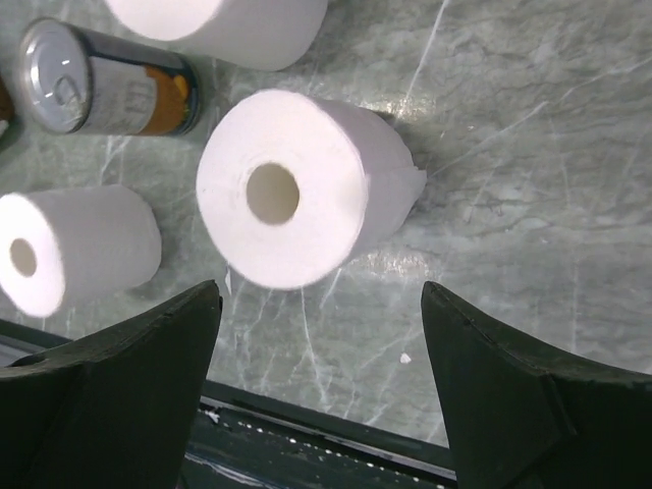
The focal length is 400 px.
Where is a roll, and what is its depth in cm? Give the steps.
Location: (307, 180)
Opposite edges: (245, 100), (353, 257)
Apparent span = √((353 − 245)² + (257 − 100)²) = 191 px
Real span ≈ 10.4 cm
Distance = focal length × real span ÷ apparent span = 400 × 10.4 ÷ 191 = 21.8 cm
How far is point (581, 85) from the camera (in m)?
0.24
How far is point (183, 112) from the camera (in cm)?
33.6
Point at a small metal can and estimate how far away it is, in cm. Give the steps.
Location: (92, 82)
Opposite edges: (107, 134), (110, 36)
Apparent span = √((110 − 107)² + (134 − 36)²) = 98 px
Real span ≈ 6.7 cm
Distance = focal length × real span ÷ apparent span = 400 × 6.7 ÷ 98 = 27.3 cm
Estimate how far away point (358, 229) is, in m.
0.20
